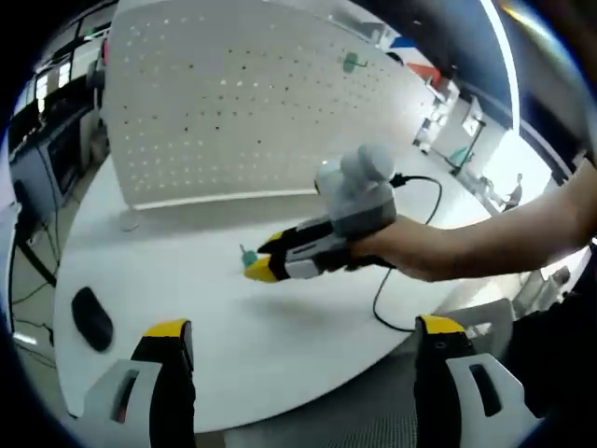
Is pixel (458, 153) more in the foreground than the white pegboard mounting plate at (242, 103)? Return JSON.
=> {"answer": false}
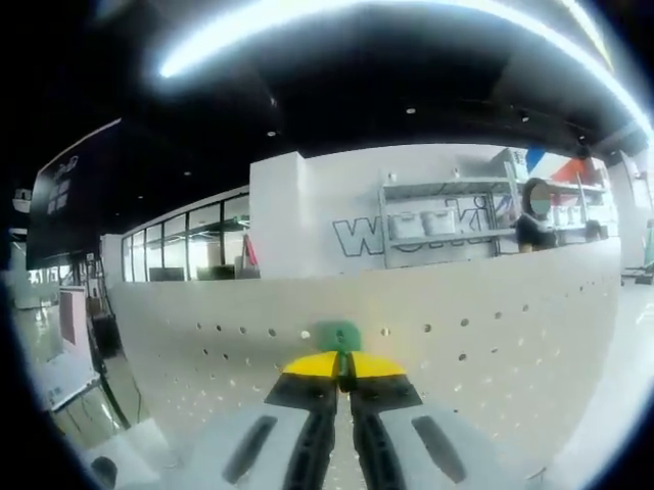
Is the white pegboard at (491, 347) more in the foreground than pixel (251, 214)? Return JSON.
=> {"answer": true}
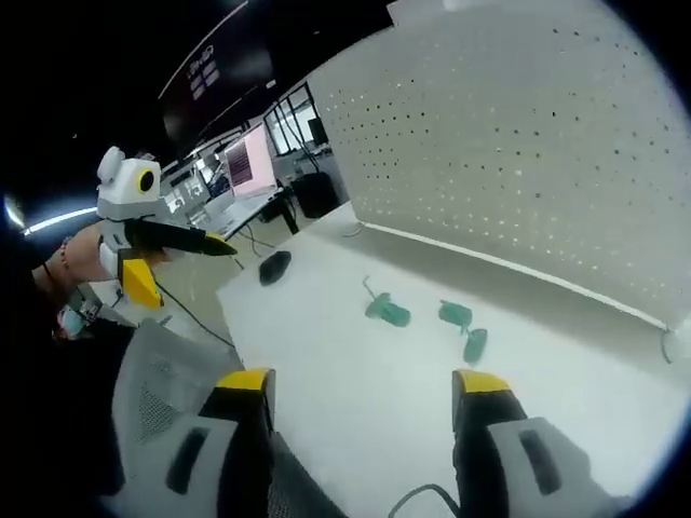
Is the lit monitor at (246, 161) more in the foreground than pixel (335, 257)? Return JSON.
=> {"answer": false}
